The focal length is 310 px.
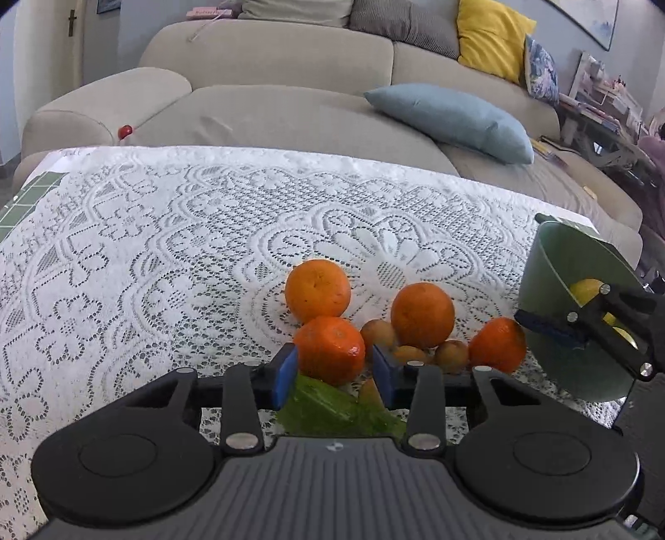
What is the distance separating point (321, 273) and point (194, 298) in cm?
10.0

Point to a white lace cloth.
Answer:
(166, 249)

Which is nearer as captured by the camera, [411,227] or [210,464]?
[210,464]

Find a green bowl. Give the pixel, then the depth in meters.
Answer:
[540, 270], 0.203 meters

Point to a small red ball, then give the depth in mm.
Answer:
(125,131), 508 mm

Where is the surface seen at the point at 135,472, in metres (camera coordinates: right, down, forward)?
(-0.038, 0.038, 0.042)

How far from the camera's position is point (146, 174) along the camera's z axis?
350 millimetres

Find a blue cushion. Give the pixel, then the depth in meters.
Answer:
[453,119], 0.650 meters

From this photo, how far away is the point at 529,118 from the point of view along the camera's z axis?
1160 mm

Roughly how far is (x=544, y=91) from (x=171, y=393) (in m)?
1.75

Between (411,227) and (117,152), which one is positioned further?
(117,152)

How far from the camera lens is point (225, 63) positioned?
901 mm

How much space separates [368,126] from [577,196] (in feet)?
2.28

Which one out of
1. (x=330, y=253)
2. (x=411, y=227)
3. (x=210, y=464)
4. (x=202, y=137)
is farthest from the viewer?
(x=202, y=137)

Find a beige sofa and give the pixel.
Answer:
[270, 104]

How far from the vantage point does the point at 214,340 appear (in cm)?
19.8

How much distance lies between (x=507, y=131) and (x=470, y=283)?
22.32 inches

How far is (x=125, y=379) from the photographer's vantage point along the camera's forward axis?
0.16 m

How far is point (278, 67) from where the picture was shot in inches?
37.12

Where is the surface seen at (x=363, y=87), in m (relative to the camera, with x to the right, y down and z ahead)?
(0.113, -0.727, 1.023)

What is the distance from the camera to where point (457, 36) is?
99.1 centimetres

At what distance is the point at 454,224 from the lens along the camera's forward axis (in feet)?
1.25
